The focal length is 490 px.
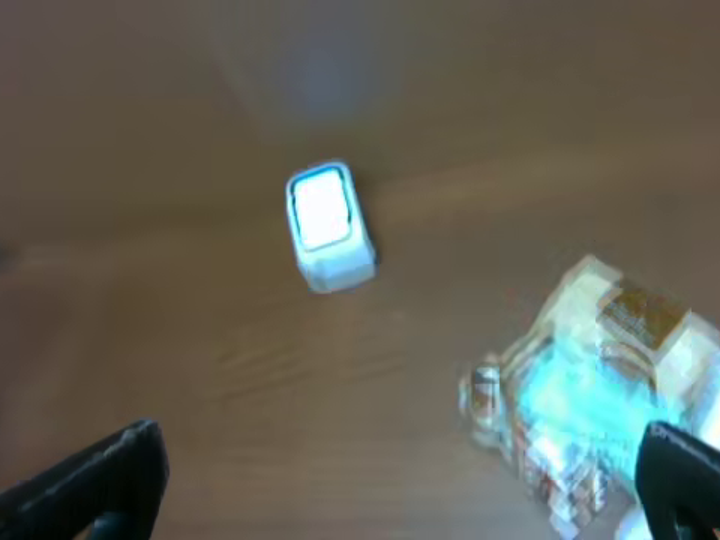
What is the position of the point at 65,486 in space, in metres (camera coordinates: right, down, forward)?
(-0.041, 0.030, 0.071)

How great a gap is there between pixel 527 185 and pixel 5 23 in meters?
0.636

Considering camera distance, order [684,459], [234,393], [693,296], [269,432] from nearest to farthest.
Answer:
[684,459], [693,296], [269,432], [234,393]

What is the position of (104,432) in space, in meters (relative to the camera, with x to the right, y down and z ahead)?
(-0.321, 0.206, 0.639)

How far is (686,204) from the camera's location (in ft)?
1.712

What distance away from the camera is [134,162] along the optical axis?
2.438ft

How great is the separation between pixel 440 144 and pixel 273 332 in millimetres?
333

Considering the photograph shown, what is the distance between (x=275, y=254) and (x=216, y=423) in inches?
9.49

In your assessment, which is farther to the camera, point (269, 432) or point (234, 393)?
point (234, 393)

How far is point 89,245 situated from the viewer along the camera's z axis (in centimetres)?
88.2

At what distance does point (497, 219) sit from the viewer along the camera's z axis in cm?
60.3

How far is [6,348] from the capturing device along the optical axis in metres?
0.802

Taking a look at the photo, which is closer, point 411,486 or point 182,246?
point 411,486

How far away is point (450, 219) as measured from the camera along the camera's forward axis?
2.066 ft

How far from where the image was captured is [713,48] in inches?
19.79

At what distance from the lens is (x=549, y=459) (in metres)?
0.420

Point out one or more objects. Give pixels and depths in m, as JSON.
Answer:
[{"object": "scanner", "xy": [330, 225], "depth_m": 0.605}, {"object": "teal label", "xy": [584, 393], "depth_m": 0.414}]

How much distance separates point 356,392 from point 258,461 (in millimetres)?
129
